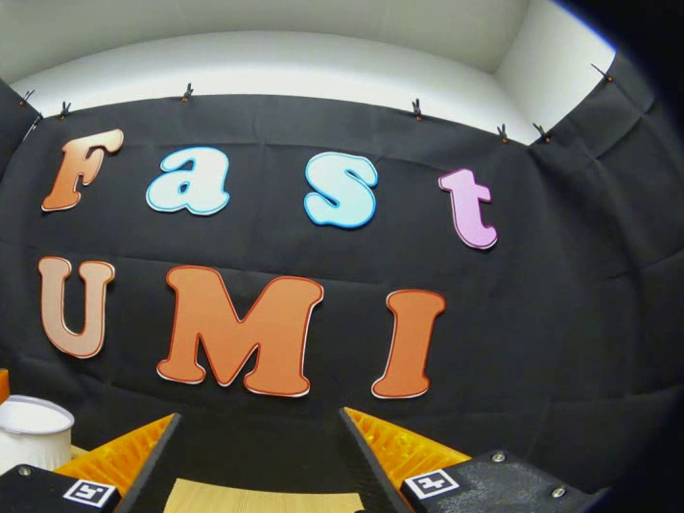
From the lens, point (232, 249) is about 491 mm away.
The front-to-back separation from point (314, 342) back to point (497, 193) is 154 mm.
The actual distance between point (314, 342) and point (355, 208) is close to 271 mm.
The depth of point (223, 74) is 605 mm.
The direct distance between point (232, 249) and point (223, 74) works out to 532 mm.
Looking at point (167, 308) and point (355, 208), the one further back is point (355, 208).
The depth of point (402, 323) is 520 mm.
